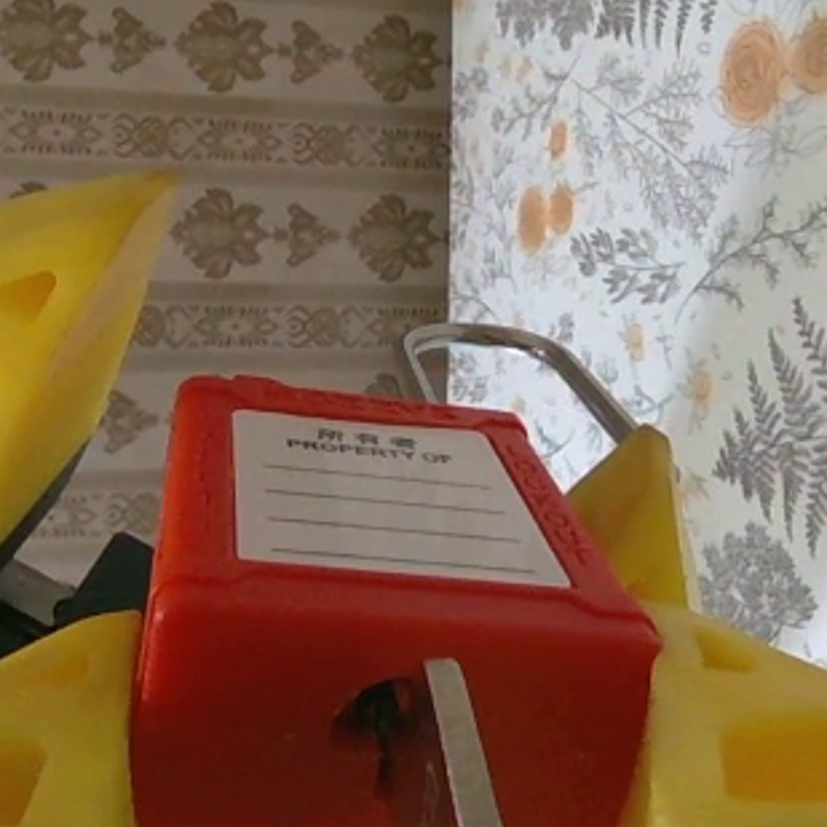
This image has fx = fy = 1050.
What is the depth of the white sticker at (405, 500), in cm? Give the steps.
Actual span ≈ 2.6 cm
Endpoints: (235, 484), (528, 512)
Span in pixels = √((528 - 235)² + (512 - 484)²) = 294 px
Depth = focal length × actual span / span in pixels = 1050 × 2.6 / 294 = 9.3 cm
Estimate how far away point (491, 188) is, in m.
0.678
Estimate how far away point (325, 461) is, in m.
0.095
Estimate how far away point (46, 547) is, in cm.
76.7
